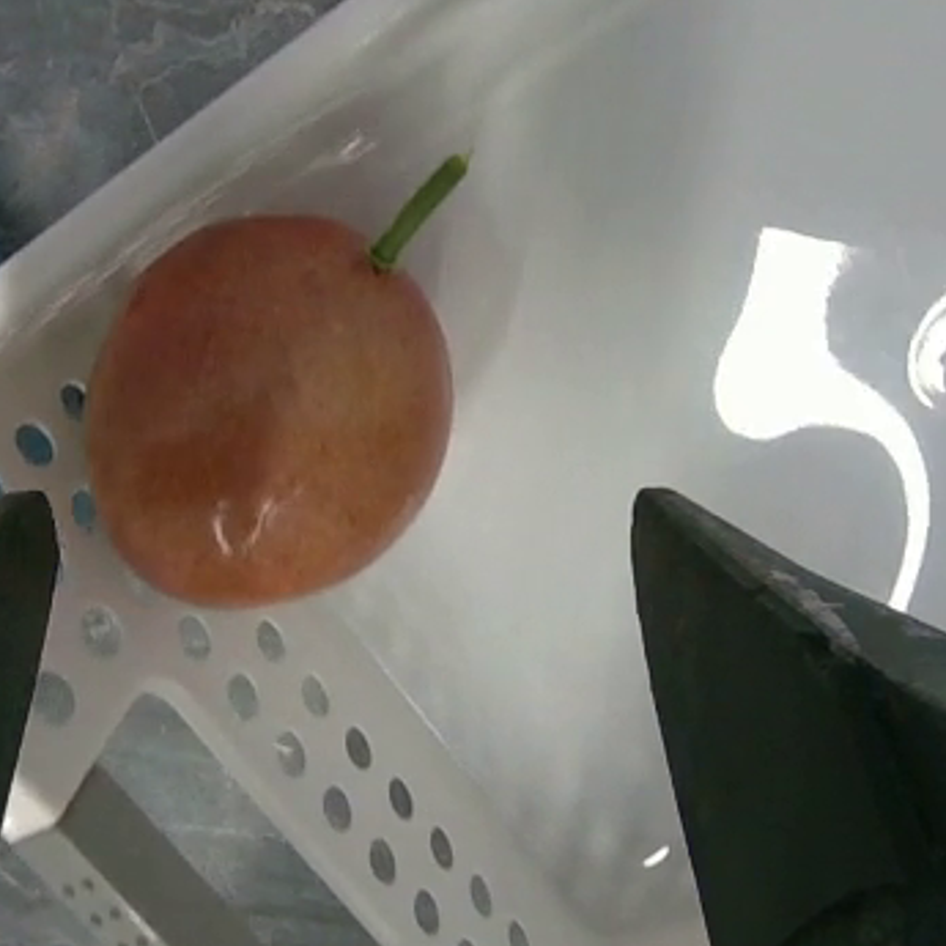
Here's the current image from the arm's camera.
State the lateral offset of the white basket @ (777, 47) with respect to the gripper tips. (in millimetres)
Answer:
right 68 mm
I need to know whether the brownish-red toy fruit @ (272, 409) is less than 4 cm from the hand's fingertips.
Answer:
yes
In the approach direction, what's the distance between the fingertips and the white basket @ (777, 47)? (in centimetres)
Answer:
6.2 cm
